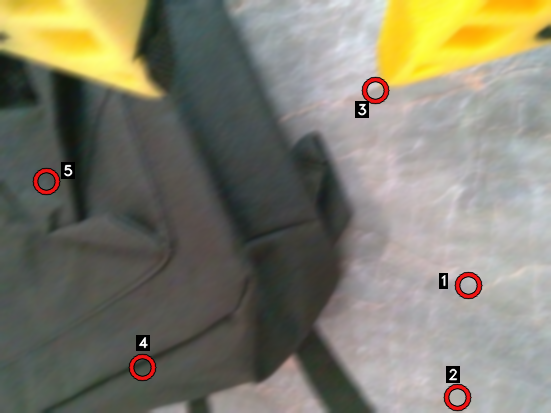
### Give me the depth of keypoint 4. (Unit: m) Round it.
0.17

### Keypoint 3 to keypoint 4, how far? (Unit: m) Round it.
0.20

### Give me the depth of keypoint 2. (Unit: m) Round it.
0.18

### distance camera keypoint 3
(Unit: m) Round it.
0.20

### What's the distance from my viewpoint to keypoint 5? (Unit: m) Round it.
0.17

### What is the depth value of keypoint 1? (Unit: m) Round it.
0.18

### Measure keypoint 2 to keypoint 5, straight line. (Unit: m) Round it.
0.24

